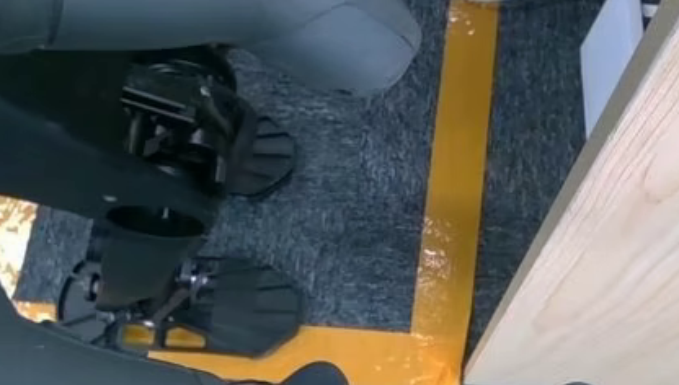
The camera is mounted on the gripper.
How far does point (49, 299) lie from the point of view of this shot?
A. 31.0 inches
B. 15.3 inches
A
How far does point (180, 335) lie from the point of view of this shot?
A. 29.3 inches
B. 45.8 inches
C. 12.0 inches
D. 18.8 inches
A
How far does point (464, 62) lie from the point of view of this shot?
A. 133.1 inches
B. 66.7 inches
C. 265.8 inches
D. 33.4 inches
D
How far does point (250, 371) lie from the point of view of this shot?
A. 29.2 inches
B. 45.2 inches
A
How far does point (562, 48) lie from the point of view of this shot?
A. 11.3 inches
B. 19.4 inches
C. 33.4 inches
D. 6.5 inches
C
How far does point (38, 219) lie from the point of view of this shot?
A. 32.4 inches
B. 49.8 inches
A
